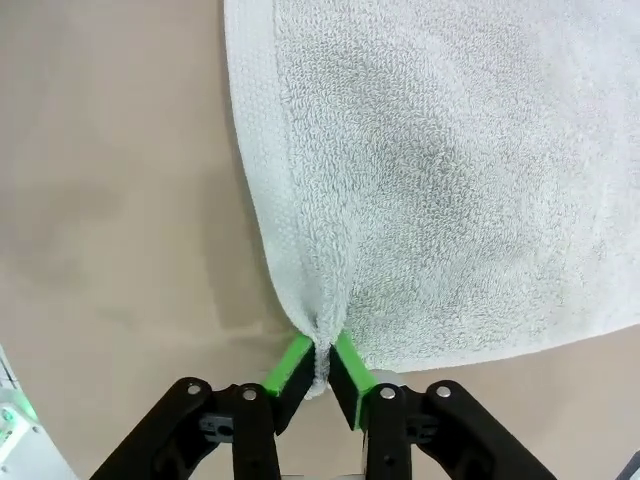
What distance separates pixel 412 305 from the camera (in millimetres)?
145

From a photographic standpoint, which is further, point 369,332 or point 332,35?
point 369,332

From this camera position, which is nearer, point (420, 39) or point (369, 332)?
point (420, 39)

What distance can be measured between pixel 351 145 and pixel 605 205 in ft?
0.443

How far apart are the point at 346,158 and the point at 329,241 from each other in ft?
0.102

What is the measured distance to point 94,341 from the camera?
14.1cm

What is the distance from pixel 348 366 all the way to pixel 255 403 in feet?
0.120

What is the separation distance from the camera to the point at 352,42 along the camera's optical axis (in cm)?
11.1

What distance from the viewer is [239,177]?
124mm

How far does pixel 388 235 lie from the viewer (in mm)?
136

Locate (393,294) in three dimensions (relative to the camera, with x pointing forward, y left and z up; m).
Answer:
(0.142, -0.029, -0.019)

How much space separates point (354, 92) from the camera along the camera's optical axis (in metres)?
0.118

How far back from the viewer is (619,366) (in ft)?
0.625

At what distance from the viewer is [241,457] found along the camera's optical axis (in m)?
0.074

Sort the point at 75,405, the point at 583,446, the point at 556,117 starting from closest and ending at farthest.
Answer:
the point at 556,117 → the point at 75,405 → the point at 583,446

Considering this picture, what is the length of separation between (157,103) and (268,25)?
0.047 m

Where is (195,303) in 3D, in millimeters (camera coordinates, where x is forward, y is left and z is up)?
(139, 51, -22)
